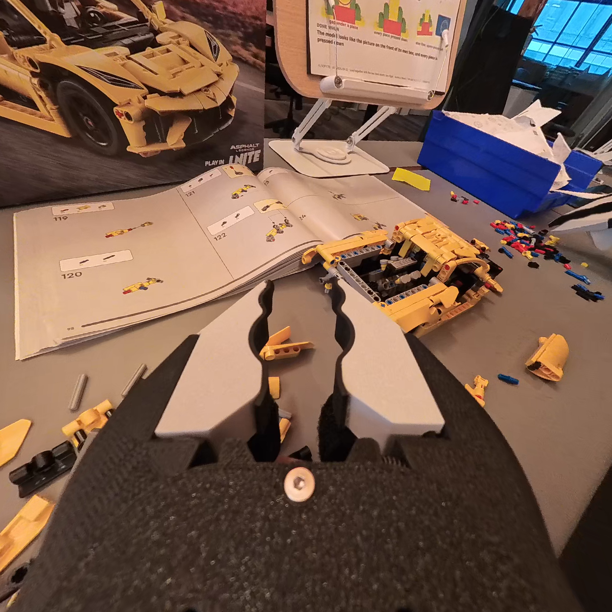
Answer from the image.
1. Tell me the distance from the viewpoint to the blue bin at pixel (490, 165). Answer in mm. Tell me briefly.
The blue bin at pixel (490, 165) is at a depth of 497 mm.
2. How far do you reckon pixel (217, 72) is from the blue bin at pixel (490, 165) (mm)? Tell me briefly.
Pixel (217, 72) and the blue bin at pixel (490, 165) sit about 500 mm from each other.
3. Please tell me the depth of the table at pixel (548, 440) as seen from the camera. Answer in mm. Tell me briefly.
Looking through the camera, the table at pixel (548, 440) is about 206 mm away.
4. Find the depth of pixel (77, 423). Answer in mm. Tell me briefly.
Pixel (77, 423) sits 150 mm from the camera.
